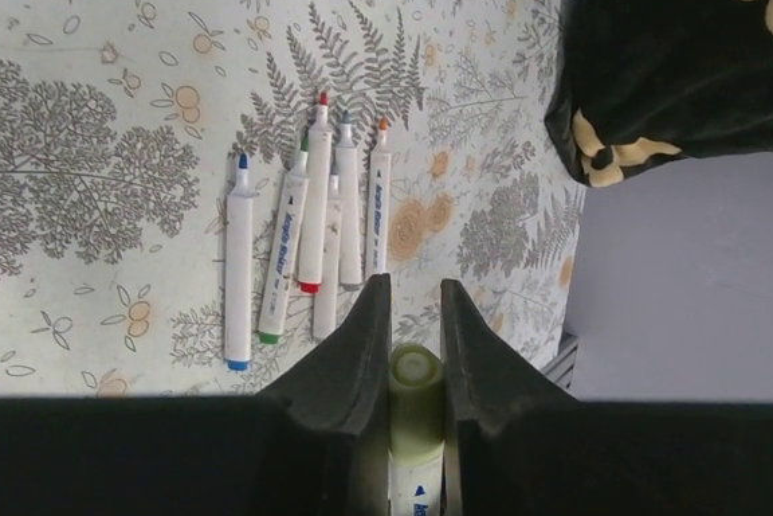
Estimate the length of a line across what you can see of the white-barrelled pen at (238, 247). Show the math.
Real size: about 11.0 cm
Endpoints: (236, 370), (240, 155)
Apparent size = sqrt((240 - 236)^2 + (370 - 155)^2) = 215 px
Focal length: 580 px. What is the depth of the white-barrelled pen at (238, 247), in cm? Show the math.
Depth = focal length * real size / apparent size = 580 * 11.0 / 215 = 29.7 cm
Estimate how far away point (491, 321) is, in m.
0.570
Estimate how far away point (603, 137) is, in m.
0.574
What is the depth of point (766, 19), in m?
0.446
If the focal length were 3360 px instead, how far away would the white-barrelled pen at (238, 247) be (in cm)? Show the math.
Depth = focal length * real size / apparent size = 3360 * 11.0 / 215 = 171.9 cm
